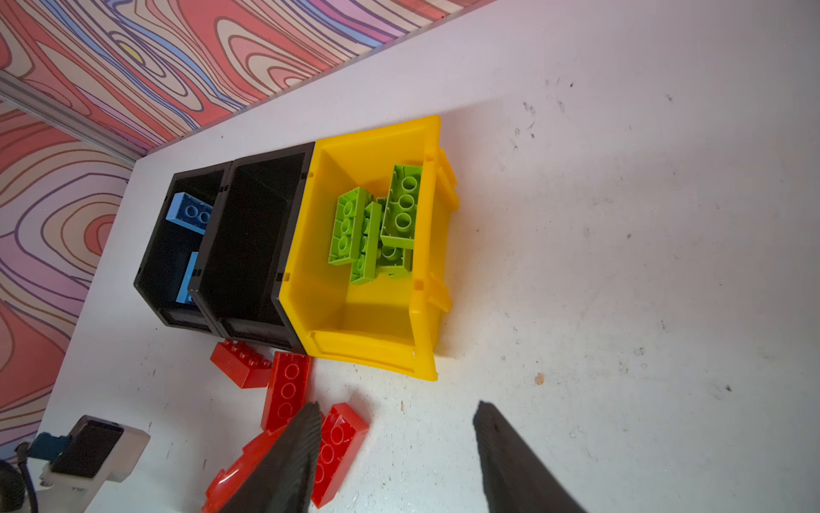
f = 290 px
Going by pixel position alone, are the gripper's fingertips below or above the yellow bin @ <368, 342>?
Below.
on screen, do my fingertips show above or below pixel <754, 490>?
Above.
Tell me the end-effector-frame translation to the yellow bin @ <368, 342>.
2.6 centimeters to the left, 7.0 centimeters down, 11.2 centimeters forward.
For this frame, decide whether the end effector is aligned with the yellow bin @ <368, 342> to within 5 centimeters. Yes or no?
No.
